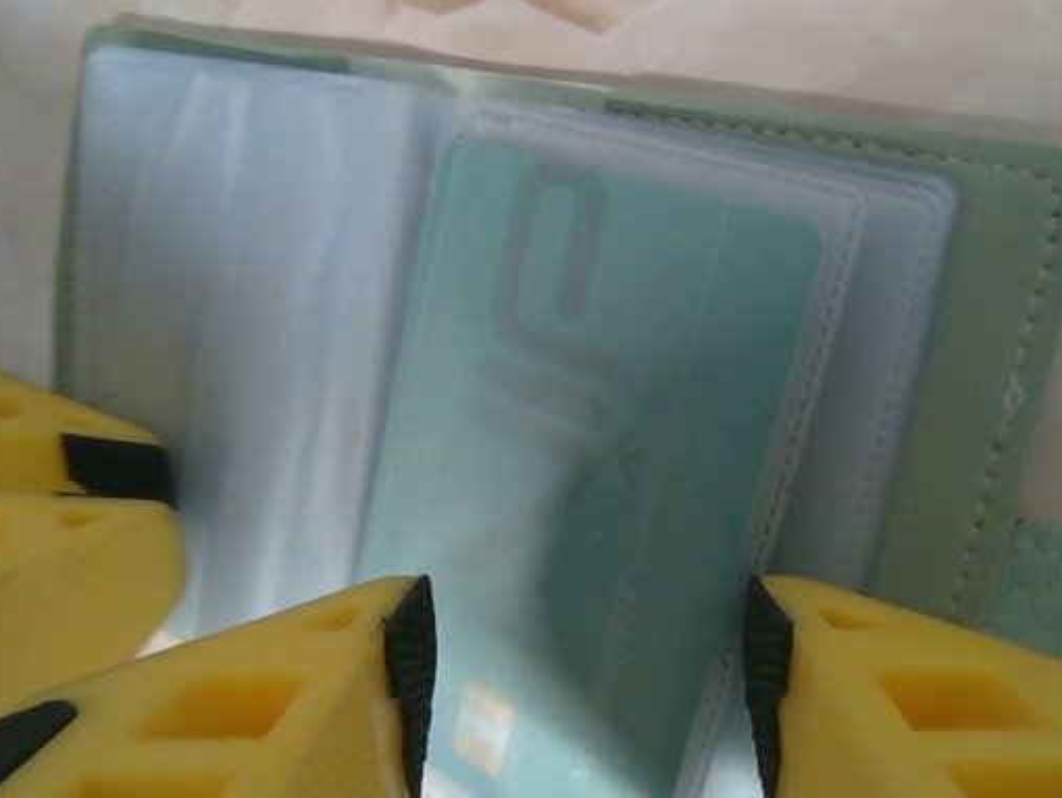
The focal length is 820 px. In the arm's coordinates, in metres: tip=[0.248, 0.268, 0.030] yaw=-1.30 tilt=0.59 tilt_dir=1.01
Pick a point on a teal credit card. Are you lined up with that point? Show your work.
Teal credit card: pixel (600, 392)
Where the gripper would land: (614, 594)
Offset right in the picture ≈ -0.002 m
Offset up in the picture ≈ 0.024 m
Picture right, in the arm's axes = (cos(yaw), sin(yaw)) = (cos(-1.30), sin(-1.30)) = (0.267, -0.964)
Picture up, in the arm's axes = (-sin(yaw), cos(yaw)) = (0.964, 0.267)
Move = offset right * picture right + offset up * picture up = -0.002 * (0.267, -0.964) + 0.024 * (0.964, 0.267) = (0.023, 0.008) m
Goal = tip + move = (0.248, 0.268) + (0.023, 0.008) = (0.271, 0.276) m
Distance to move = sqrt(0.023^2 + 0.008^2) = 0.024 m
Lined up (within 0.02 m)? 0.024 >= 0.02, so no
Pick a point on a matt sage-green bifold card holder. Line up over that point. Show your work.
Matt sage-green bifold card holder: pixel (1023, 194)
Where the gripper would land: (614, 594)
Offset right in the picture ≈ 0.045 m
Offset up in the picture ≈ 0.048 m
Picture right, in the arm's axes = (cos(yaw), sin(yaw)) = (cos(-1.30), sin(-1.30)) = (0.267, -0.964)
Picture up, in the arm's axes = (-sin(yaw), cos(yaw)) = (0.964, 0.267)
Move = offset right * picture right + offset up * picture up = 0.045 * (0.267, -0.964) + 0.048 * (0.964, 0.267) = (0.058, -0.031) m
Goal = tip + move = (0.248, 0.268) + (0.058, -0.031) = (0.306, 0.237) m
Distance to move = sqrt(0.058^2 + (-0.031)^2) = 0.066 m
Already lined up (within 0.02 m)? 0.066 >= 0.02, so no
